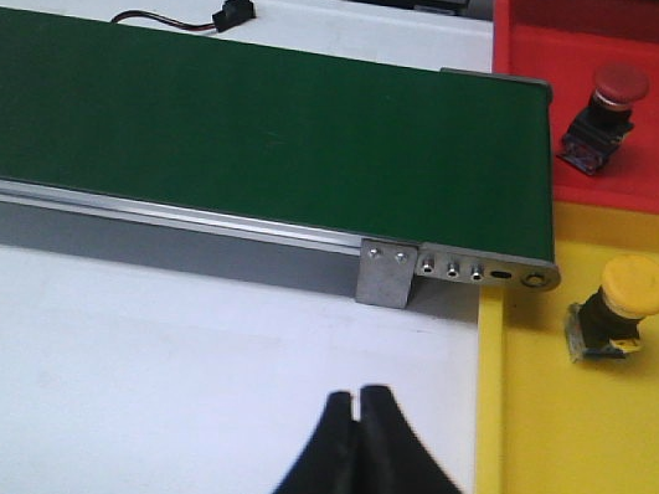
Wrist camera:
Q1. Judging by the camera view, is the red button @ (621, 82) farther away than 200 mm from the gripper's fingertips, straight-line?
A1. Yep

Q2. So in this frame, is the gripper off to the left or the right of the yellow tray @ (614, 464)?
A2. left

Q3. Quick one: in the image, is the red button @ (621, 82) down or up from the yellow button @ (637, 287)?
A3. up

